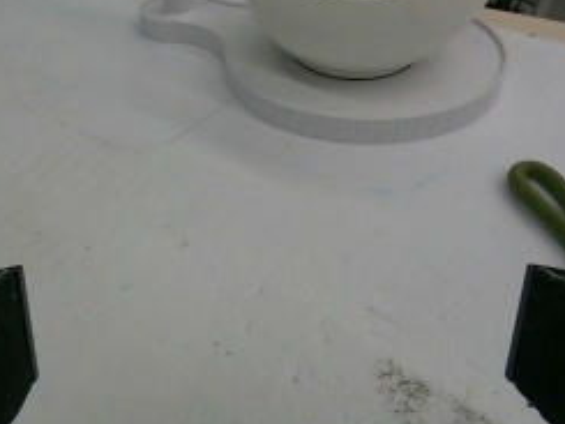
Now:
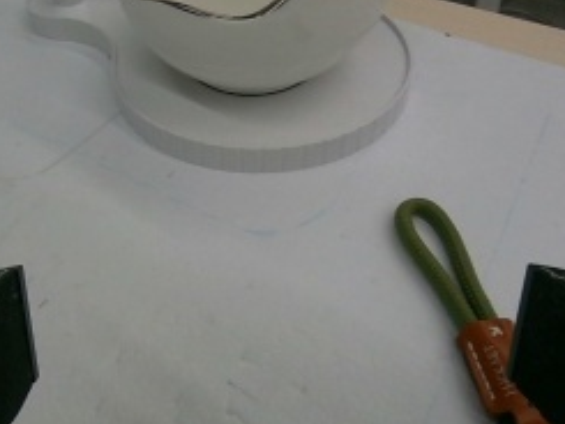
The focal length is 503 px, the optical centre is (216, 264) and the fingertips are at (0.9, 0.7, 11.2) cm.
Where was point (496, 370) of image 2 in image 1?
out of view
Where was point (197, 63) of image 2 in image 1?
[315, 44]
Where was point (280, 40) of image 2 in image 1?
[400, 17]
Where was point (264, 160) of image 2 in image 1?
[377, 129]
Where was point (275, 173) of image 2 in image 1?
[386, 145]
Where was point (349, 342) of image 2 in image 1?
[478, 278]
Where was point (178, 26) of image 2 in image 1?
[304, 5]
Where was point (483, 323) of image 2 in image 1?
out of view
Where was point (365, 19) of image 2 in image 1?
[468, 11]
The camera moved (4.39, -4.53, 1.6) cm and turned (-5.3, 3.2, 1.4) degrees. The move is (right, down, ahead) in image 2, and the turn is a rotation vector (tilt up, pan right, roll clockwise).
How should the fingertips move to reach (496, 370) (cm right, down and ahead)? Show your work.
In image 1: out of view, so can't triangulate
Depth by eye ≈ 16.8 cm
Right of the camera = (x - centre x) * depth / focal length = (496 - 216) * 16.8 / 503 = 9.4 cm
Down from the camera = (y - centre y) * depth / focal length = (370 - 264) * 16.8 / 503 = 3.5 cm
From the fingertips = (right, down, depth) - fingertips = (9.4, 3.5, 16.8) - (0.9, 0.7, 11.2) = (8.5, 2.8, 5.6) cm
Between the fingers? no
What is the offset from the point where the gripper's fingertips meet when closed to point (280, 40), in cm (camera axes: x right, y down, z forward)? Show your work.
In image 1: (400, 17)
Lens distortion: small
With the camera's turn undone = (400, 17) rotated by (5.3, -3.2, -1.4) degrees = (371, -43)
Disparity in x = 371 - 280 = 91 px
Pixels from centre = 371 - 216 = 155 px
Depth = (focal length * move right - pixels from centre * move ahead) / disparity = (503 * 4.39 - 155 * 1.6) / 91 = (2208.17 - 248) / 91 = 1960.17 / 91 = 21.5 cm
Right of the camera = (x - centre x) * depth / focal length = (280 - 216) * 21.5 / 503 = 2.7 cm
Down from the camera = (y - centre y) * depth / focal length = (40 - 264) * 21.5 / 503 = -9.6 cm
From the fingertips = (right, down, depth) - fingertips = (2.7, -9.6, 21.5) - (0.9, 0.7, 11.2) = (1.8, -10.3, 10.3) cm
Between the fingers? no
